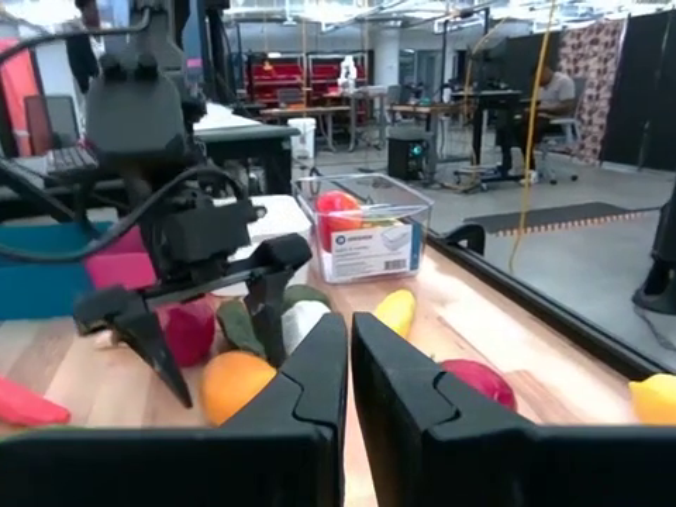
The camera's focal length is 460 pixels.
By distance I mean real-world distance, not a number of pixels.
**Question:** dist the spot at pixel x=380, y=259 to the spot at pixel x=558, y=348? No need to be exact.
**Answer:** I get 227 millimeters.

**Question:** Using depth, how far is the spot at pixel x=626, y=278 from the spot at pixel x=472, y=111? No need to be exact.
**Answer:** Roughly 2393 millimeters.

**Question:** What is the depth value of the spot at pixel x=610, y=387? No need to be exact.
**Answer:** The spot at pixel x=610, y=387 sits about 385 millimeters away.

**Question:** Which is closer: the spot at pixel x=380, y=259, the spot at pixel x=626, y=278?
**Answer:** Going with the spot at pixel x=380, y=259.

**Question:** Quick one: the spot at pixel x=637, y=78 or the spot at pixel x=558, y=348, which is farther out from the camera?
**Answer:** That would be the spot at pixel x=637, y=78.

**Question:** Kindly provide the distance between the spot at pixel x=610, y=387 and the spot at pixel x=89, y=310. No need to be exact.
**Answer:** Roughly 400 millimeters.

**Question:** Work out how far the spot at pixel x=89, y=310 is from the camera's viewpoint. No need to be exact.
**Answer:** Maybe 286 millimeters.

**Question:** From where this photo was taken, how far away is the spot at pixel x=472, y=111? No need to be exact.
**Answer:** It's about 4551 millimeters away.

